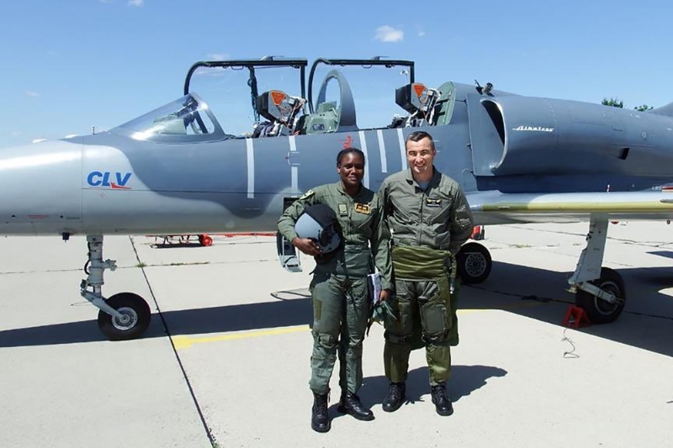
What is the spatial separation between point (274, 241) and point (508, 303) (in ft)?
26.8

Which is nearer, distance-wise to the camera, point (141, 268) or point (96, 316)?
point (96, 316)

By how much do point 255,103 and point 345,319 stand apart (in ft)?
12.2

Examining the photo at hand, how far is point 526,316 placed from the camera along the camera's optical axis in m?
6.30

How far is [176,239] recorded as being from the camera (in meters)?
14.3

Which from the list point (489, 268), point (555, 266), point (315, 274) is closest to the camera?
point (315, 274)

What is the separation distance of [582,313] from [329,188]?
3724mm

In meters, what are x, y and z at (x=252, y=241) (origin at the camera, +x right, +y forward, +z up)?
(-2.21, 14.21, -0.47)

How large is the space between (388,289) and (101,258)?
125 inches

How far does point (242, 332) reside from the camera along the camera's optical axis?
18.3ft

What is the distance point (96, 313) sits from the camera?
20.8 ft

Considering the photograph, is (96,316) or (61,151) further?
(96,316)

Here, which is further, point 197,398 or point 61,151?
point 61,151

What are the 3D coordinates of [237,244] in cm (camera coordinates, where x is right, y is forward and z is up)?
(-249, 1358, -51)

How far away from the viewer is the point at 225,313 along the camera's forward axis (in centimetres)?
644

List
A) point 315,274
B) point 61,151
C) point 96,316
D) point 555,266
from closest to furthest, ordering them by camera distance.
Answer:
point 315,274
point 61,151
point 96,316
point 555,266

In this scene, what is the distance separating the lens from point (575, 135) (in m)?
6.77

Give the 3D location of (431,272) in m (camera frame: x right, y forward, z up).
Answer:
(0.63, 3.58, -0.32)

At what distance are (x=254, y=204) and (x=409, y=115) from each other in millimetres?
2627

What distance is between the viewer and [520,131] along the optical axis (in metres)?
6.45

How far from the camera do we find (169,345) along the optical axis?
5129 mm

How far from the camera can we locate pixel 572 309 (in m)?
5.92

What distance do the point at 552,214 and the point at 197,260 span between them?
7092mm
